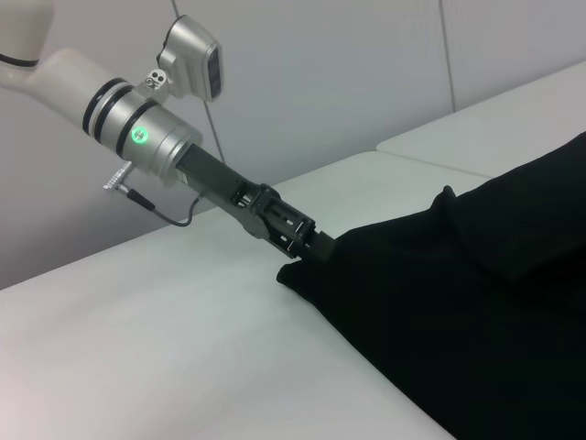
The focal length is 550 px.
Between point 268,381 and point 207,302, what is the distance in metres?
0.15

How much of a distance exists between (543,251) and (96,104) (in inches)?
14.88

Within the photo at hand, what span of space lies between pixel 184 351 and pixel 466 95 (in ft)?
2.27

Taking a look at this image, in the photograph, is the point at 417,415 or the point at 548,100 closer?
the point at 417,415

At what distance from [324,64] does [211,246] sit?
0.35 metres

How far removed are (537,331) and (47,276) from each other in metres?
0.57

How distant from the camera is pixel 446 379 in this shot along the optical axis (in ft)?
1.12

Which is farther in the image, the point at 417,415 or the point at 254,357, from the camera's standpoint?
the point at 254,357

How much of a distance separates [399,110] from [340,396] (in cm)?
63.5

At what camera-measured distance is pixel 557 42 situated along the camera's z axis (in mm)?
973

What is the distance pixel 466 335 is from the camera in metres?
0.38

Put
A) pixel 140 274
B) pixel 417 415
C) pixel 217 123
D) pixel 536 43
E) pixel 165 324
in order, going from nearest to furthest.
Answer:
pixel 417 415 → pixel 165 324 → pixel 140 274 → pixel 217 123 → pixel 536 43

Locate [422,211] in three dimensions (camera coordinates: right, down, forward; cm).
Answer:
(13.1, -1.0, 58.7)

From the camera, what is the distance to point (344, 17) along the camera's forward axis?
2.708 feet

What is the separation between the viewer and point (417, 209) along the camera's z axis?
59.7cm

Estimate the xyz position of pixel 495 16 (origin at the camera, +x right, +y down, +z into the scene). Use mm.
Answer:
(322, -333, 914)

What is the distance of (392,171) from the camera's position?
2.386 ft

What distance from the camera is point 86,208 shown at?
30.40 inches

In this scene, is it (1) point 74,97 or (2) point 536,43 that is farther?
(2) point 536,43

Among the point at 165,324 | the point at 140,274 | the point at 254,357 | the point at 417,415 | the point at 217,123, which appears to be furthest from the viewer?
the point at 217,123

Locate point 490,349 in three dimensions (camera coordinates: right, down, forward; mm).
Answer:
(123, 82, 358)

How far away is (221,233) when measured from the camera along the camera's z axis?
67.8 centimetres

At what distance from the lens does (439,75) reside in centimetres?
90.9
